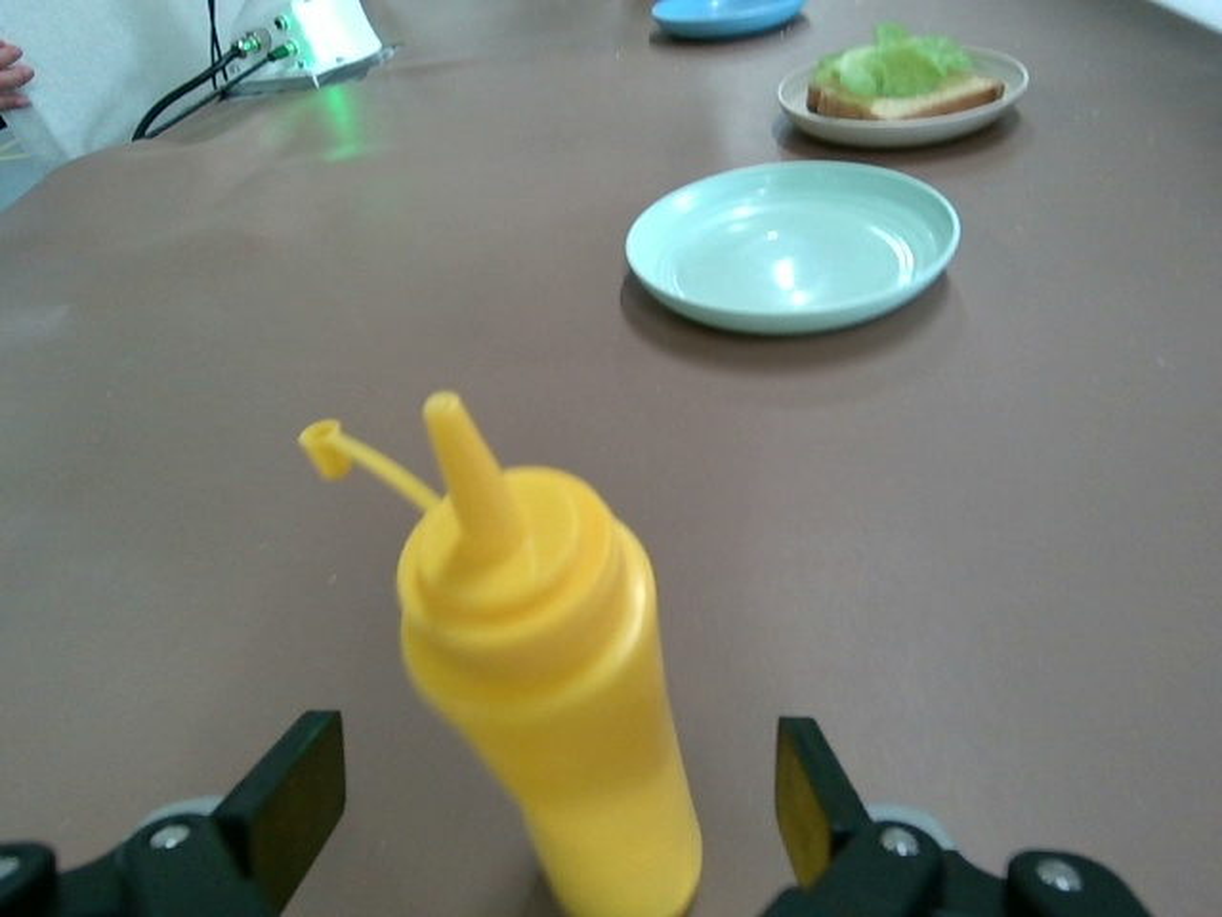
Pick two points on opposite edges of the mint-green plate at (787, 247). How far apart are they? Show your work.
True size: about 19.2 cm
Edge pixels: (627, 248), (955, 248)
Size in the image = 955 - 627 = 328 px
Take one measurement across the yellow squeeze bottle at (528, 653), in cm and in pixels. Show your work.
True size: about 4.1 cm
Edge pixels: (428, 701), (653, 595)
Size in the image = sqrt((653 - 428)^2 + (701 - 595)^2) = 249 px
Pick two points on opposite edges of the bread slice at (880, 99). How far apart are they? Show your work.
True size: about 15.3 cm
Edge pixels: (808, 104), (1002, 92)
Size in the image = sqrt((1002 - 808)^2 + (104 - 92)^2) = 194 px
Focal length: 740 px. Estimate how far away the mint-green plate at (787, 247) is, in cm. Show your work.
Distance = focal length * true size / size in the image = 740 * 19.2 / 328 = 43.3 cm
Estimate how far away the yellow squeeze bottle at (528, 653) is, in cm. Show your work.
Distance = focal length * true size / size in the image = 740 * 4.1 / 249 = 12.2 cm
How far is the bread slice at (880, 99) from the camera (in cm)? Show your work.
Distance = focal length * true size / size in the image = 740 * 15.3 / 194 = 58.4 cm
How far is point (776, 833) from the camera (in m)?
0.22
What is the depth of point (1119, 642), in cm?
25.1
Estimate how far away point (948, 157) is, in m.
0.56
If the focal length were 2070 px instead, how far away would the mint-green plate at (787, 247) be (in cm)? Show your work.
Distance = focal length * true size / size in the image = 2070 * 19.2 / 328 = 121.2 cm
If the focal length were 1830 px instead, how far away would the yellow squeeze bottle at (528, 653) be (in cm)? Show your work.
Distance = focal length * true size / size in the image = 1830 * 4.1 / 249 = 30.1 cm
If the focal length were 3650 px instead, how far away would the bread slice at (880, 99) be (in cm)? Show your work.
Distance = focal length * true size / size in the image = 3650 * 15.3 / 194 = 287.9 cm
